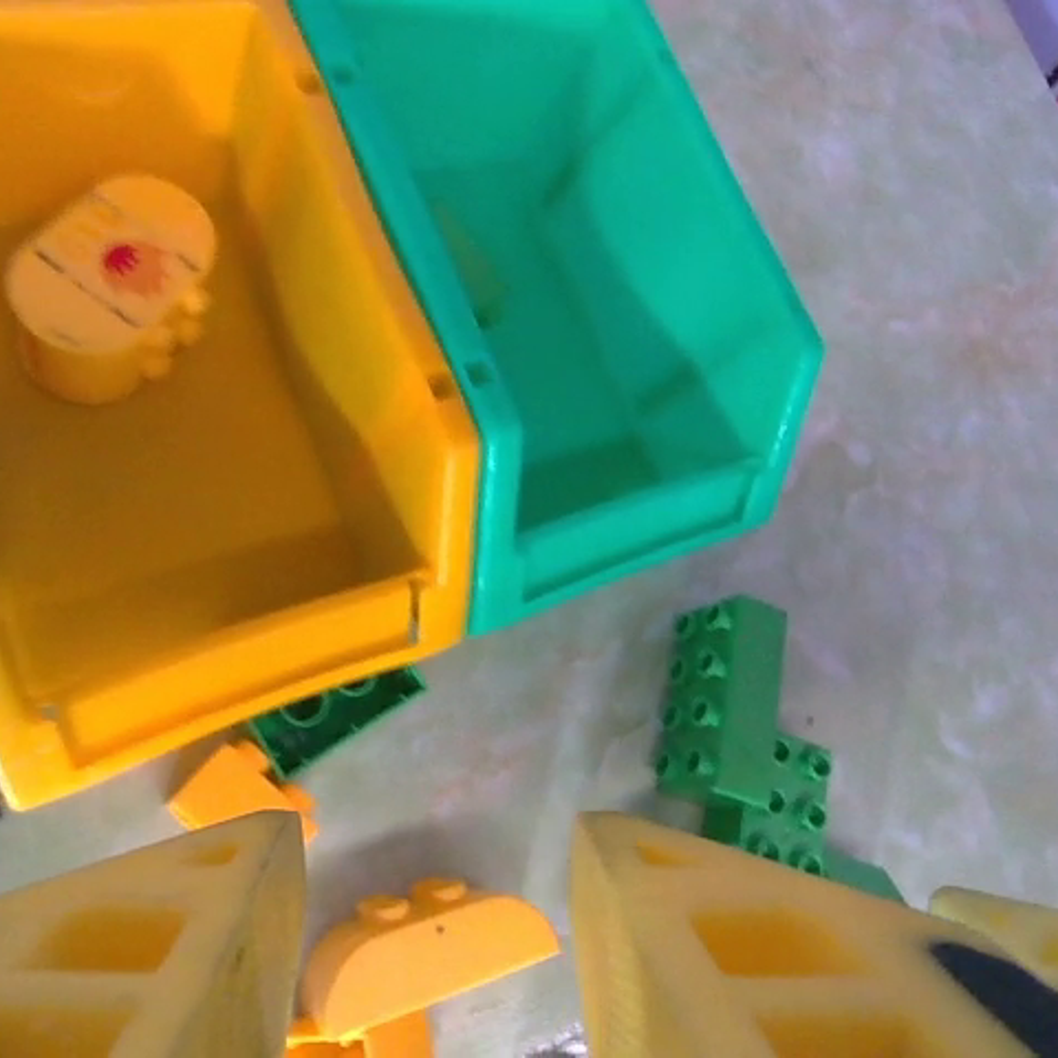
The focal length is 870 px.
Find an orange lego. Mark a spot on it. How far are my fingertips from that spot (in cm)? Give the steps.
Where the fingertips would meet: pixel (435, 799), depth ≈ 9.5 cm
Orange lego: pixel (232, 787), depth ≈ 21.0 cm
Forward = object depth − fingertip depth = 21.0 − 9.5 = 11.5 cm
Right of the fingertips ≈ -4.8 cm
Down from the fingertips ≈ 3.3 cm
Straight-line distance = √(forward² + right² + down²) = √(11.5² + (-4.8)² + 3.3²) = 12.9 cm
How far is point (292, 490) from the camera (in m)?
0.267
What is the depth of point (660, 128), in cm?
27.5
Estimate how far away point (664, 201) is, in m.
0.281
